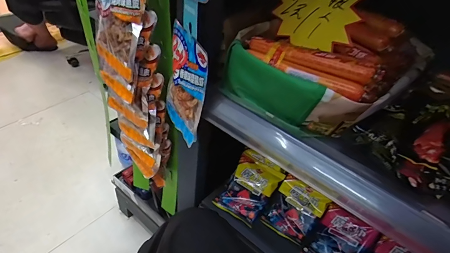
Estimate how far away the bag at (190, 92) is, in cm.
45.6
